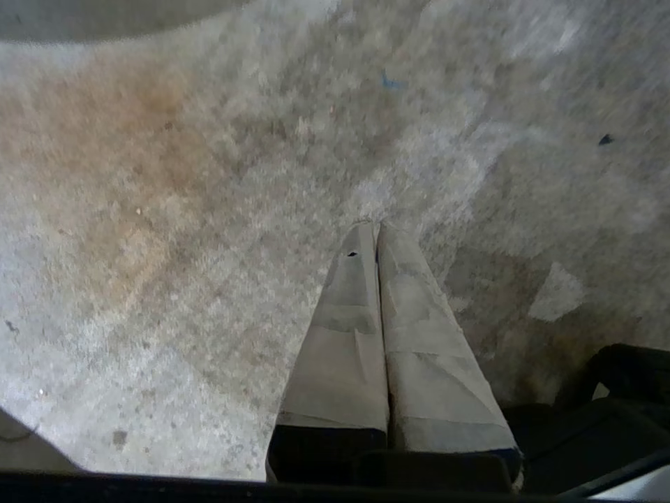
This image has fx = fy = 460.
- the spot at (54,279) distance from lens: 0.53 m
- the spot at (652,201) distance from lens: 0.50 m
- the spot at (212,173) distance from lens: 0.50 m
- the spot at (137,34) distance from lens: 0.47 m
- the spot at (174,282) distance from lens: 0.53 m
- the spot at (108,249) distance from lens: 0.52 m
